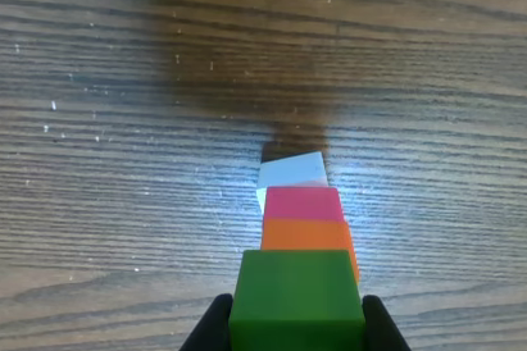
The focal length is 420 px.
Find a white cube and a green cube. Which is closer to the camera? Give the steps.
White cube: pixel (292, 169), depth: about 16.5 cm
Green cube: pixel (295, 304), depth: about 8.3 cm
Comparison: 8.3 < 16.5
Answer: green cube
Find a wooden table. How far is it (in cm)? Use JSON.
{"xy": [40, 112], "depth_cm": 16.5}
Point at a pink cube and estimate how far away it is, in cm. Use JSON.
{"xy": [301, 201], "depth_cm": 13.7}
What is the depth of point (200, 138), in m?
0.170
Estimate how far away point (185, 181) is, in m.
0.178
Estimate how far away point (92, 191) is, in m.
0.179
